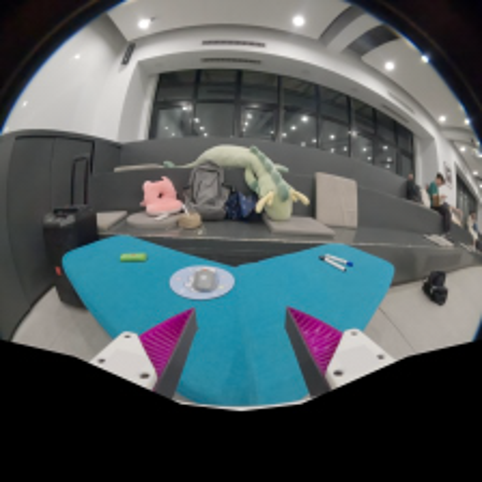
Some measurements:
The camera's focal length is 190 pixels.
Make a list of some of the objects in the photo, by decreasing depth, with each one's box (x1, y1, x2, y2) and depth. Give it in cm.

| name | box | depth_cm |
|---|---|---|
| beige cushion | [316, 172, 357, 228] | 150.4 |
| pink plush toy | [140, 176, 183, 215] | 139.7 |
| dark blue bag | [226, 189, 258, 219] | 137.7 |
| gray backpack | [183, 161, 230, 222] | 133.4 |
| green dragon plush toy | [164, 144, 310, 222] | 131.1 |
| beige cushion | [263, 215, 336, 237] | 127.3 |
| beige cushion | [127, 211, 181, 230] | 113.5 |
| beige cushion | [97, 211, 127, 230] | 109.1 |
| light blue round plate | [170, 265, 235, 299] | 53.5 |
| gray computer mouse | [192, 269, 217, 293] | 50.6 |

